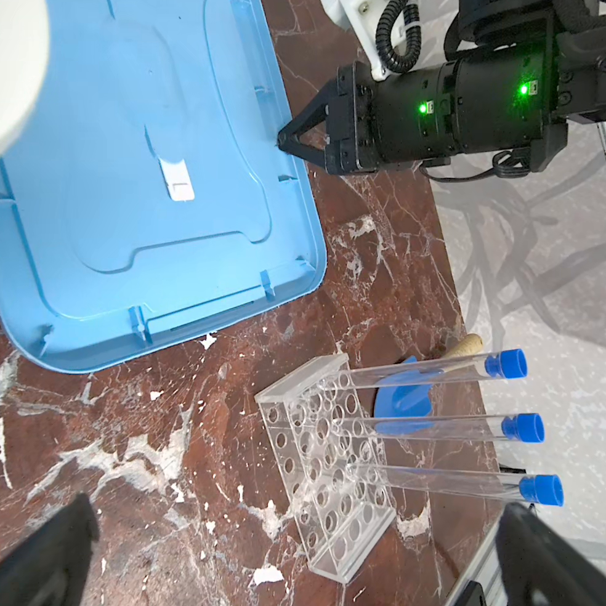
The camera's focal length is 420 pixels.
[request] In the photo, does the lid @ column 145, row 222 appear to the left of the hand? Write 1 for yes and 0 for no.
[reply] 1
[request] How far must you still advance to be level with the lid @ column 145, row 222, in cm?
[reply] Still 19.6 centimetres.
